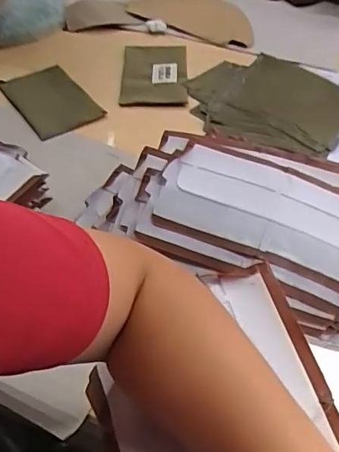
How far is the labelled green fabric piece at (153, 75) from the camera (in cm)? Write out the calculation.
Endpoints: (121, 75), (187, 75)
Actual span ≈ 11.1 cm
Span in the image = 187 - 121 = 66 px
Focal length ≈ 500 px
Depth = focal length * actual span / span in the image = 500 * 11.1 / 66 = 84.1 cm
